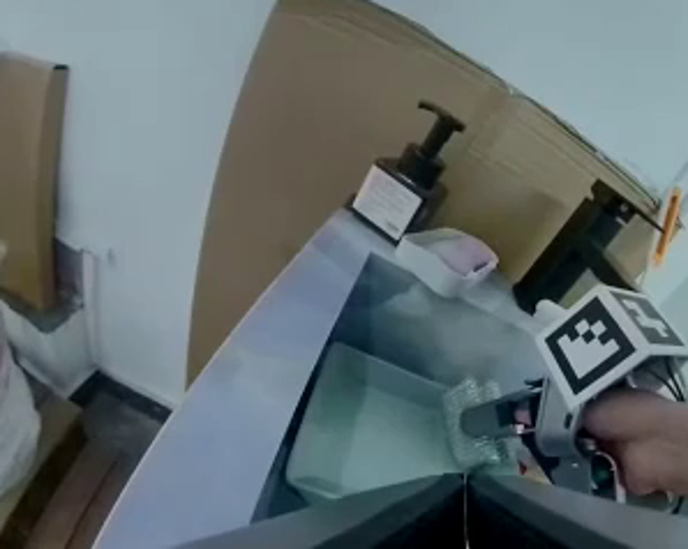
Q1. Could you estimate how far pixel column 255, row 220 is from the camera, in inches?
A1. about 20.9 in

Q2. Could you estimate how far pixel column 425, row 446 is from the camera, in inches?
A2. about 12.7 in

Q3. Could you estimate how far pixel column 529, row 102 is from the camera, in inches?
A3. about 14.0 in

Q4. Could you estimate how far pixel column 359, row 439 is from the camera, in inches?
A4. about 12.2 in

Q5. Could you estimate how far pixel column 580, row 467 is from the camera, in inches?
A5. about 7.0 in

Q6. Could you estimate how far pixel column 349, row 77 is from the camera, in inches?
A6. about 16.1 in

